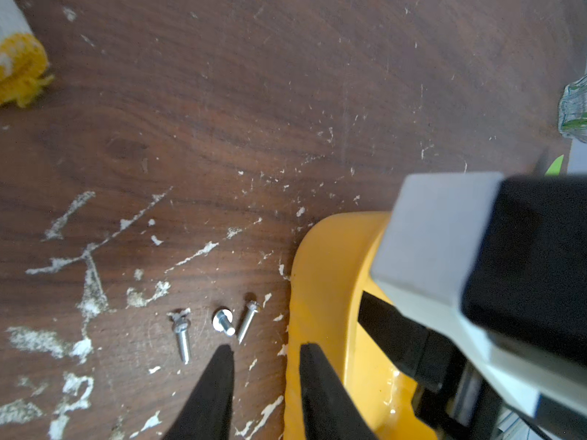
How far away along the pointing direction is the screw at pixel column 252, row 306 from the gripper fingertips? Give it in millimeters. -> It's 51 millimeters.
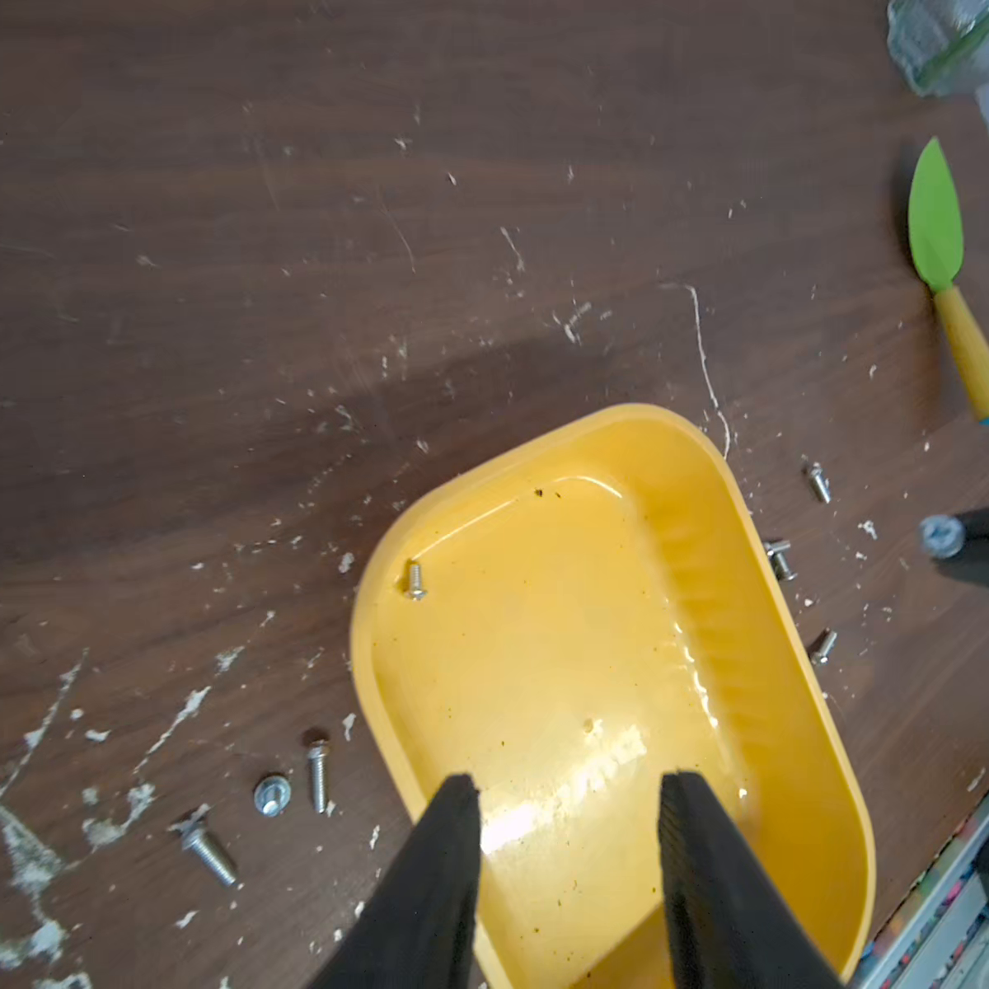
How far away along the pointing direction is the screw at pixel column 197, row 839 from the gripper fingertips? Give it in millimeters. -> It's 56 millimeters.
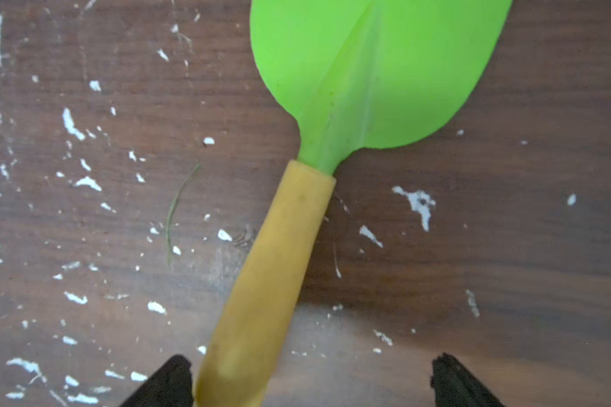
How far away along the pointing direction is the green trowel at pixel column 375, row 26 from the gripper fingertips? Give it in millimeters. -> It's 47 millimeters.
